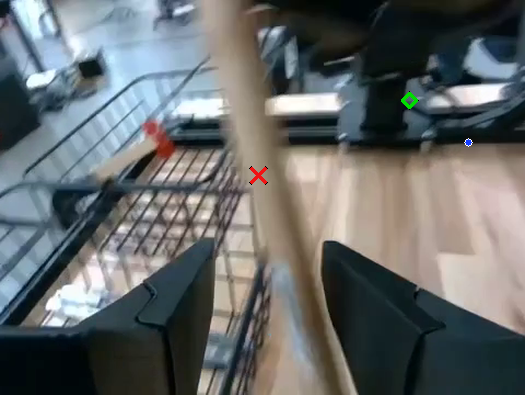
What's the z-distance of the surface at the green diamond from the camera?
53.4 cm
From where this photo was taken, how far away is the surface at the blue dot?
49.2 cm
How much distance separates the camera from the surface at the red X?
8.5 cm
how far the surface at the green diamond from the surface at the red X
51.6 cm
